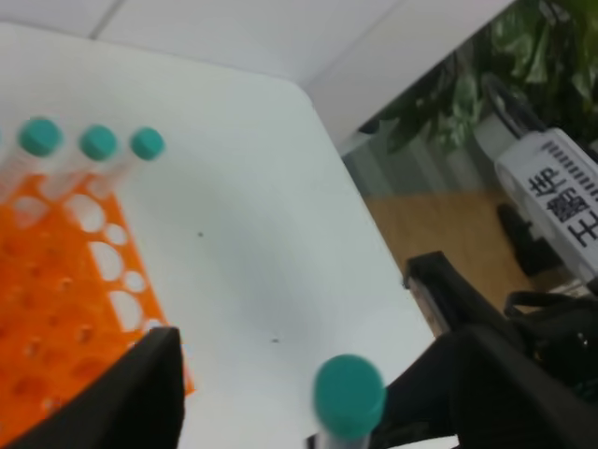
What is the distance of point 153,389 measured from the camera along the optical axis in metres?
0.12

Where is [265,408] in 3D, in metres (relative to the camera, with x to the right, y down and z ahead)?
(-0.033, 0.156, 0.492)

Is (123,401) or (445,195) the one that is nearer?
(123,401)

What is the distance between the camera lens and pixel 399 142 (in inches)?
70.60

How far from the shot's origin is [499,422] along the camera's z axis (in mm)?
115

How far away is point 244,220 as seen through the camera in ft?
1.97

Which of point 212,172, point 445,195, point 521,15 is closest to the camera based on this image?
point 212,172

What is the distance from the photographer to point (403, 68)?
1062 mm

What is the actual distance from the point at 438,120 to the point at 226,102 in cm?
106.8

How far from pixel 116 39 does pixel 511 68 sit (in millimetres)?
1187

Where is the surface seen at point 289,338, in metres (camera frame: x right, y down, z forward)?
(-0.015, 0.109, 0.560)

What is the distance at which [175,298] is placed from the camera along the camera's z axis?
47.6 centimetres

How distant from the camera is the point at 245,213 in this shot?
60.7 centimetres

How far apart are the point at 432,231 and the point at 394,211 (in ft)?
1.09

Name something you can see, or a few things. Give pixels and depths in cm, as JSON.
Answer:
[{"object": "rack", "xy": [64, 298], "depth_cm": 36.8}]

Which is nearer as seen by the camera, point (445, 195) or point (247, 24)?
point (247, 24)

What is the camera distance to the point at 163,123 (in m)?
0.58

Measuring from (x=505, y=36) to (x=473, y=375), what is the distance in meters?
1.51
